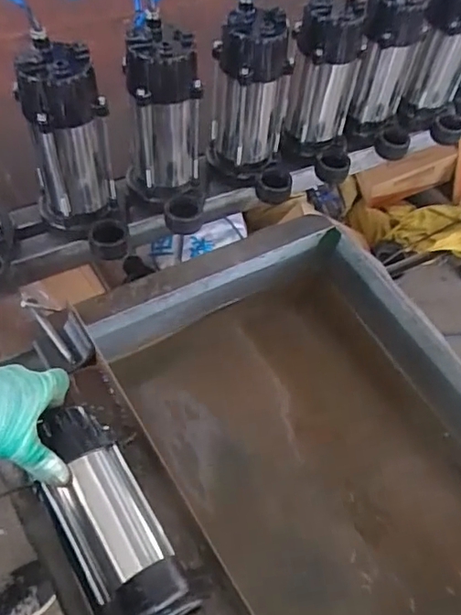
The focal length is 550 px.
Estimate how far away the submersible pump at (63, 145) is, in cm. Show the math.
Endpoints: (46, 33), (95, 251)
Actual span ~ 29.6 cm
Span in the image = sqrt((95 - 46)**2 + (251 - 33)**2) = 223 px
Distance = focal length * actual span / span in the image = 550 * 29.6 / 223 = 73.0 cm
